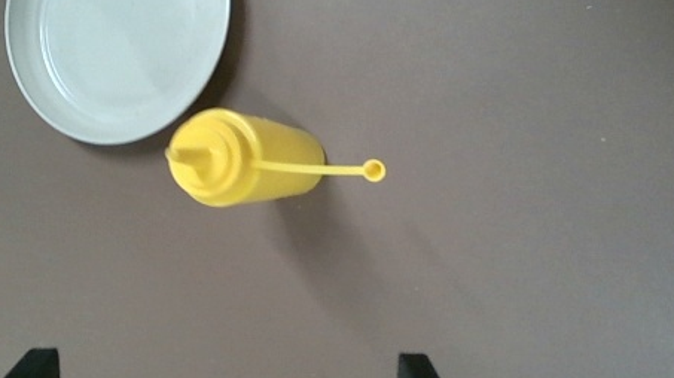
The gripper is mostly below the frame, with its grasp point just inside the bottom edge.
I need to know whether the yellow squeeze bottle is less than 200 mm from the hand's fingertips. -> Yes
